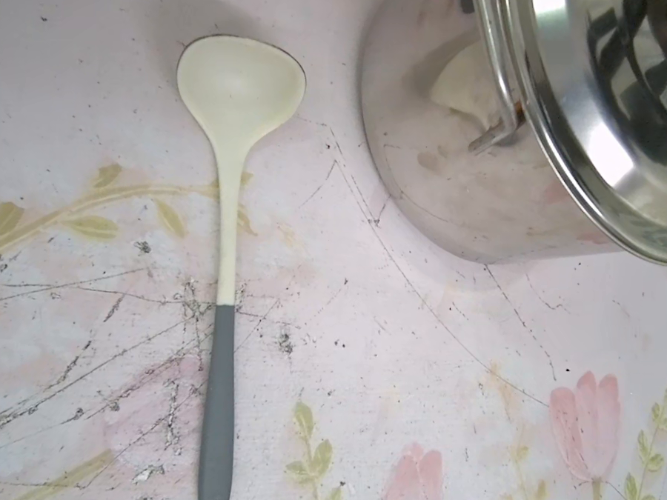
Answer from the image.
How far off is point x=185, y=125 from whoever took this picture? about 338 mm
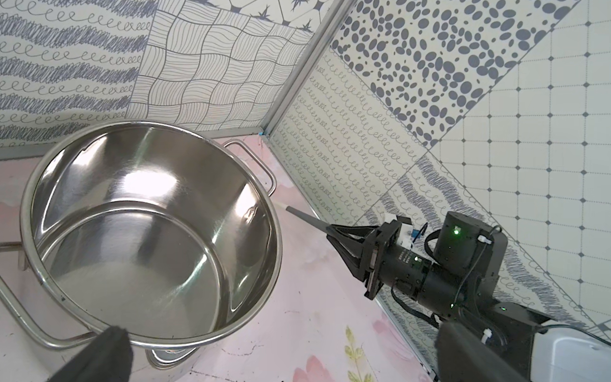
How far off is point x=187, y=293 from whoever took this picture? about 469 mm
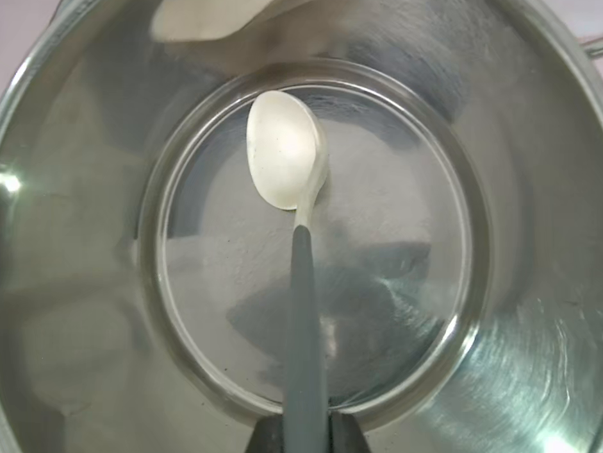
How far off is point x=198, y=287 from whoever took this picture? about 335 mm
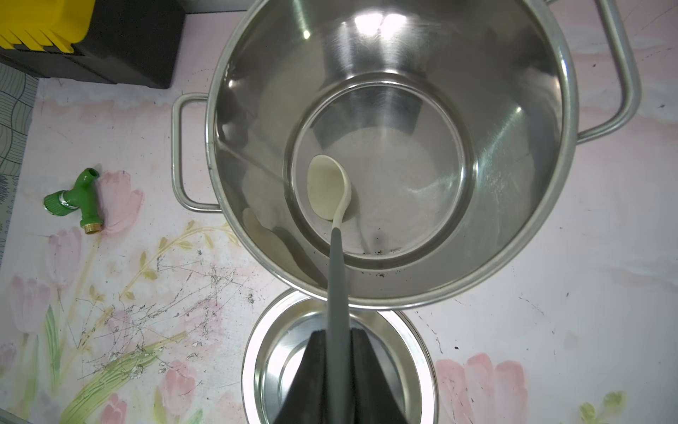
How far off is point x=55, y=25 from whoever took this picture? about 265 mm
